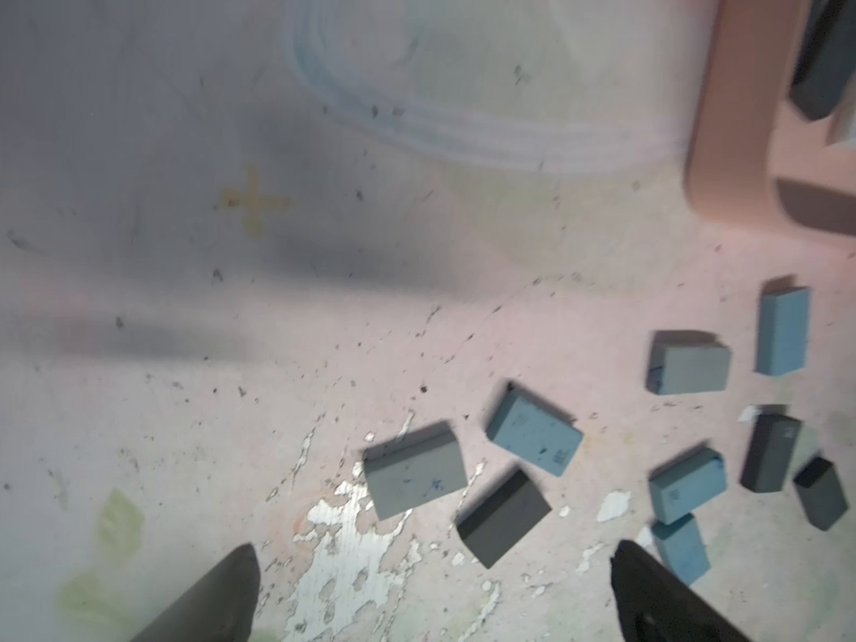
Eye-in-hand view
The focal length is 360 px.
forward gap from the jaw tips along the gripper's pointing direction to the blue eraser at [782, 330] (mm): 119
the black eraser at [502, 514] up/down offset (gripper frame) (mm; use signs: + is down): 62
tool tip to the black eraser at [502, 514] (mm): 92
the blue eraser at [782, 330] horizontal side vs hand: right
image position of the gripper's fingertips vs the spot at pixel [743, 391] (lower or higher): lower
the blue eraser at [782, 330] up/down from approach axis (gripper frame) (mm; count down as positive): -5
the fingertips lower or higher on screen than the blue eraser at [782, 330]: lower
